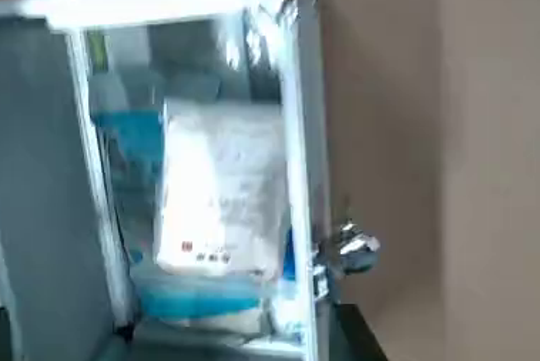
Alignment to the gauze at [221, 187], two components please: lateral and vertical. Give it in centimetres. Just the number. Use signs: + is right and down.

(1.6, -0.2)

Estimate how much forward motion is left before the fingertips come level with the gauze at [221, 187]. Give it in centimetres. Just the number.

13.7

